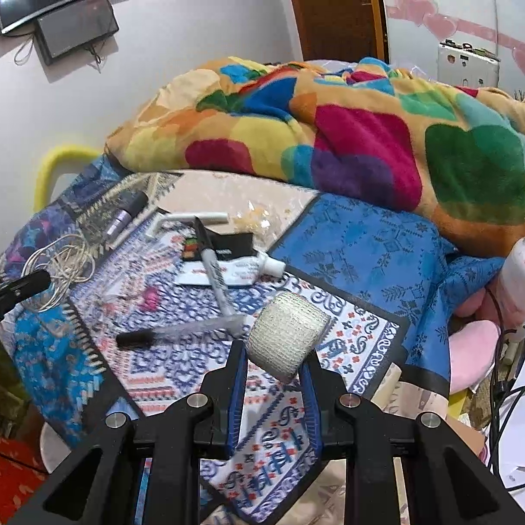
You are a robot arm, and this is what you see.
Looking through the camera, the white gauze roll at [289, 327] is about 104mm away.
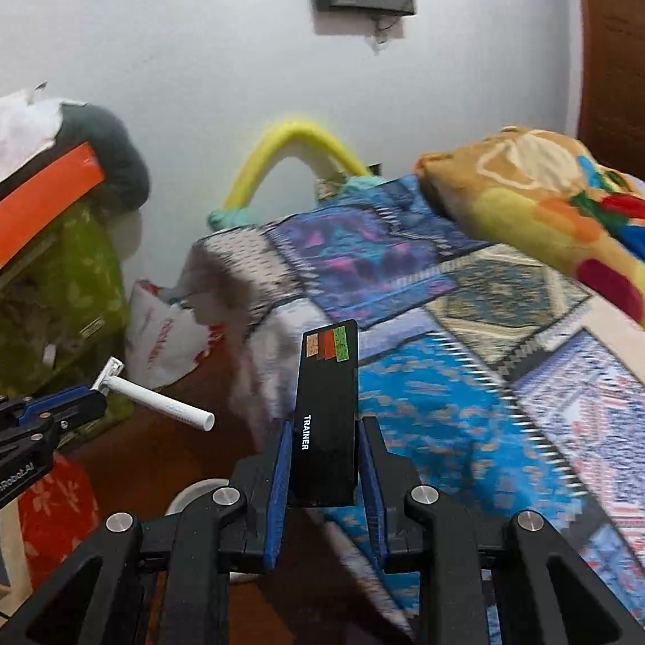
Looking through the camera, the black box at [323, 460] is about 115mm away.
